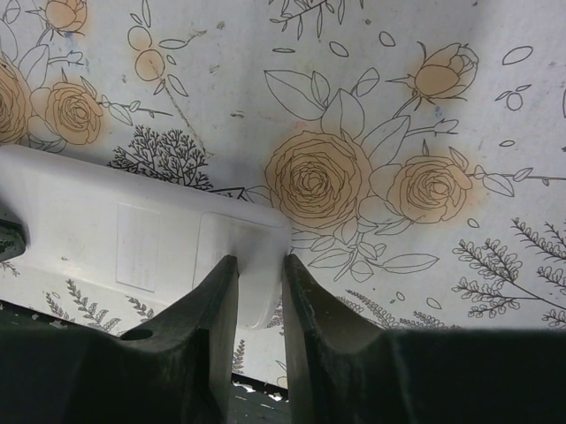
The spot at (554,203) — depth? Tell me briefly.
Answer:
About 13.6 centimeters from the camera.
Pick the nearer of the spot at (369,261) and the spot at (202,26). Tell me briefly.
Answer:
Closer: the spot at (202,26)
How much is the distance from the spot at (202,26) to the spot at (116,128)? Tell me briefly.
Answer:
Straight line: 5.5 centimeters.
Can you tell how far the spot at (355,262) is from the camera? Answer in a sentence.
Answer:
That's 15.8 centimeters.
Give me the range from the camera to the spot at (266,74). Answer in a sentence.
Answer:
It's 13.8 centimeters away.
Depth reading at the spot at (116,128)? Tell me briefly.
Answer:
Roughly 15.6 centimeters.
